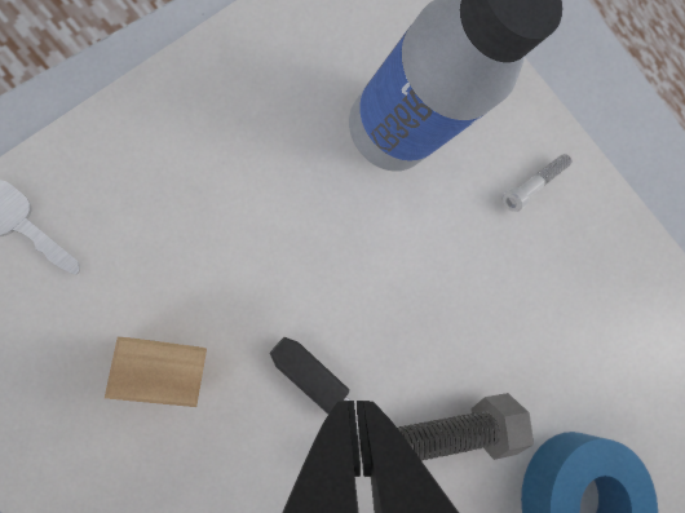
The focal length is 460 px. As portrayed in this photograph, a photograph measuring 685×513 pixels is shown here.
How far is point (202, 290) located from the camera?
0.195 metres

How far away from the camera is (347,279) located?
0.718ft

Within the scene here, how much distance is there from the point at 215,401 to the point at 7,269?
9.6 cm

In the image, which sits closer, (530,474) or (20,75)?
(530,474)

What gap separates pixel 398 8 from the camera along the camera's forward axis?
25.6cm

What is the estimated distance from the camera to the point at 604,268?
0.900 ft

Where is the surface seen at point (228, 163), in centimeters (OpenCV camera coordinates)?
(-5.2, -4.2, 20.9)

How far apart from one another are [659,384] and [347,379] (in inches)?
7.61

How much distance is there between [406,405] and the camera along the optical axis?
0.218 m

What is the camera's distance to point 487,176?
0.844ft

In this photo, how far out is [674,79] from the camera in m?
1.414

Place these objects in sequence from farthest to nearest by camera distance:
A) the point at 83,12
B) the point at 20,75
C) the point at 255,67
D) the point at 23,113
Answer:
the point at 83,12
the point at 20,75
the point at 255,67
the point at 23,113

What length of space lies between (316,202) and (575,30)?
0.215 meters

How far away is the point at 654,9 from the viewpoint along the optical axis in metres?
1.438

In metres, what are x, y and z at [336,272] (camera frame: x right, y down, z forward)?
(-0.003, 0.008, 0.218)

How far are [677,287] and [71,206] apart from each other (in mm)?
337

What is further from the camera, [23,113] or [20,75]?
[20,75]
